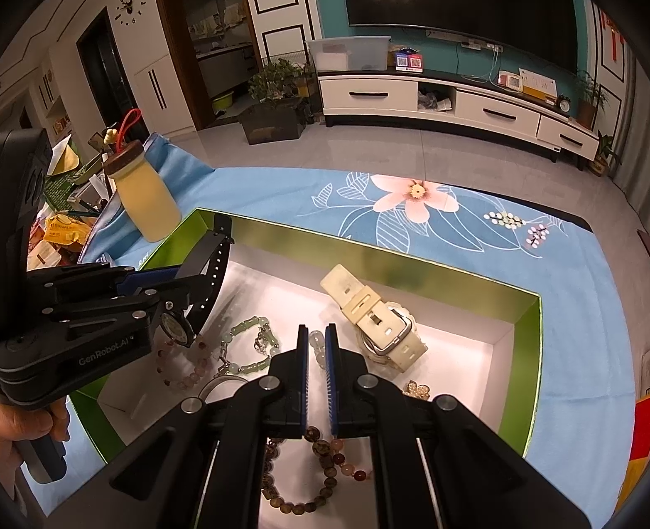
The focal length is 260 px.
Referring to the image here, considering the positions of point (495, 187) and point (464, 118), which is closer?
point (495, 187)

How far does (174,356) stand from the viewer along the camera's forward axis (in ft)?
0.621

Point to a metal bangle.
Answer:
[217, 383]

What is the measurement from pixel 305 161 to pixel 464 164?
0.864m

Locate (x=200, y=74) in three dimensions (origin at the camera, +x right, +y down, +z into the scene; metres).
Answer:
(-1.228, -1.910, 1.799)

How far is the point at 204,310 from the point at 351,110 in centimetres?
159.8

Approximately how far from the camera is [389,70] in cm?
115.6

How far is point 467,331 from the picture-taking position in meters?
0.163

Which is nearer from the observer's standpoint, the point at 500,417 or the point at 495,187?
the point at 500,417

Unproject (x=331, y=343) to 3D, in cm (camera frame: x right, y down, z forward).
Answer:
(0.3, 3.3, 10.2)

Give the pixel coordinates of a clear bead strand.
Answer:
(316, 344)

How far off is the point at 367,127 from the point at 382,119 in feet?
0.362

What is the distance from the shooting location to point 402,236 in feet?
0.816

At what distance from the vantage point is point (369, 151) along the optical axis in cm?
128.3

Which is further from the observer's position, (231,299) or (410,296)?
(231,299)

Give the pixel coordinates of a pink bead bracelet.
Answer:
(181, 362)

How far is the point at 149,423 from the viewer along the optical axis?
0.148 metres

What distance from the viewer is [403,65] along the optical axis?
1.121 metres

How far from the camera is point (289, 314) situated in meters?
0.207

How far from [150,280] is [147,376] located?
0.357 ft
